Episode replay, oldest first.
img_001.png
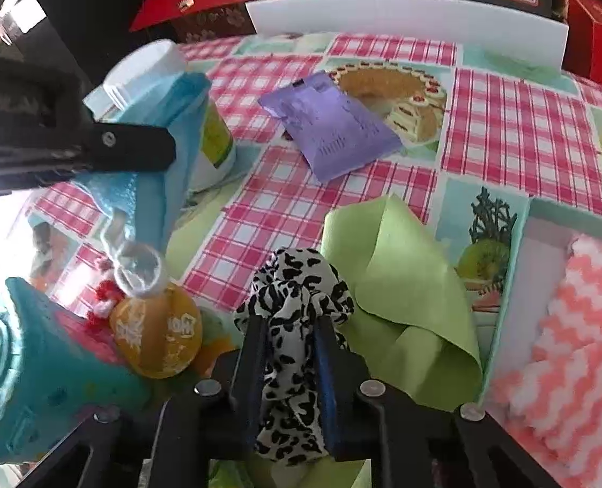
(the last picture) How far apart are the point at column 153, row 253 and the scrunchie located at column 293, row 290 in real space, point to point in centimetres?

~5.6 centimeters

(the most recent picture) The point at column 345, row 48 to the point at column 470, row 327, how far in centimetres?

Estimated: 27.9 centimeters.

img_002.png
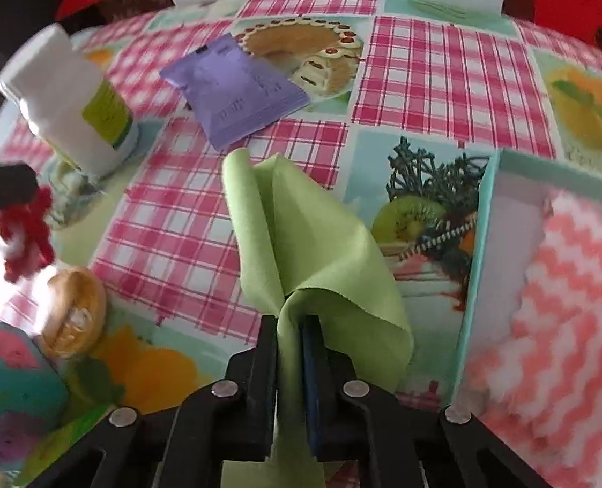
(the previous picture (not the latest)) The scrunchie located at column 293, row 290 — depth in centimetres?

It's roughly 12.6 centimeters from the lens.

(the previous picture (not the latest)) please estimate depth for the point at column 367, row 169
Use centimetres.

20.2 centimeters from the camera.

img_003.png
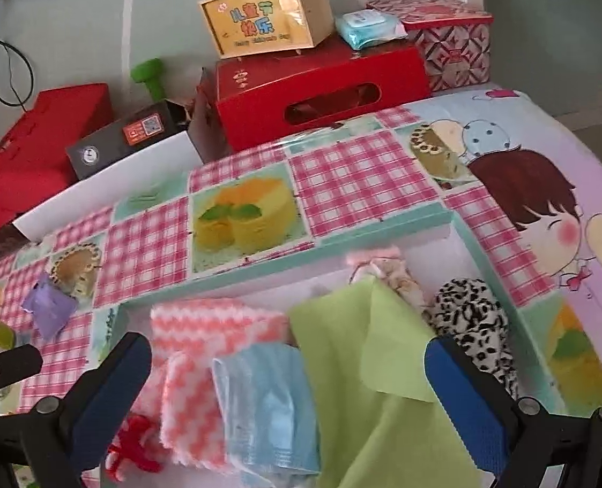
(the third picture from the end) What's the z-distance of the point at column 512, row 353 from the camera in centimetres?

The point at column 512, row 353 sits about 12.4 centimeters away.

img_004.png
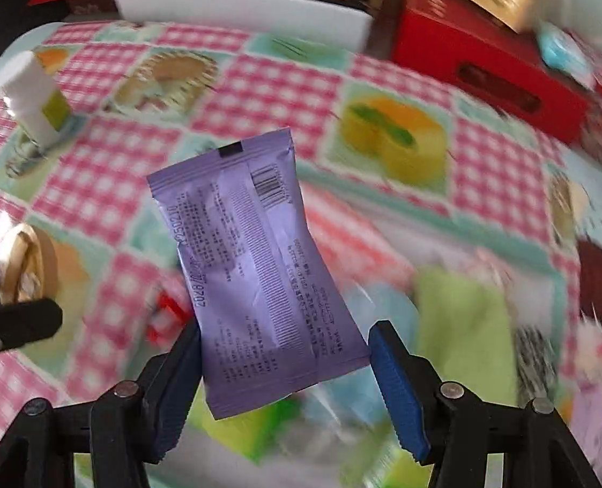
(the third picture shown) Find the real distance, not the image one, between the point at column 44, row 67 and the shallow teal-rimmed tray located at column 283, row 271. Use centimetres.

That's roughly 76.3 centimeters.

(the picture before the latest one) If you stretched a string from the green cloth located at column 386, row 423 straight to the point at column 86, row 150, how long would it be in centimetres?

About 50.8 centimeters apart.

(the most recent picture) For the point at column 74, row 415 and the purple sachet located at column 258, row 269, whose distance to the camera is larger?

The purple sachet located at column 258, row 269 lies farther out.

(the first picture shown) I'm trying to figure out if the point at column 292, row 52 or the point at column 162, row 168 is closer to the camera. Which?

Going with the point at column 162, row 168.

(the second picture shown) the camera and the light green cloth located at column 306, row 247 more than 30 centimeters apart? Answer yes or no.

No.

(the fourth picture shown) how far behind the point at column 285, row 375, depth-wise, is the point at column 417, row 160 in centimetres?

by 17.8 centimeters

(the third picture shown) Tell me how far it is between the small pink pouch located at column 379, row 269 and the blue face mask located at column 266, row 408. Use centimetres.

I'd say 11.7 centimeters.

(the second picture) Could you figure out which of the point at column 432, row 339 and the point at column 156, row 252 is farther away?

The point at column 156, row 252 is farther.

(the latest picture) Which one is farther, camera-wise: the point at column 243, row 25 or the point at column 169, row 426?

Looks like the point at column 243, row 25.

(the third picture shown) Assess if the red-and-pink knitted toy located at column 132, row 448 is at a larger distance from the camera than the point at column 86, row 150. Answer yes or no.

No.

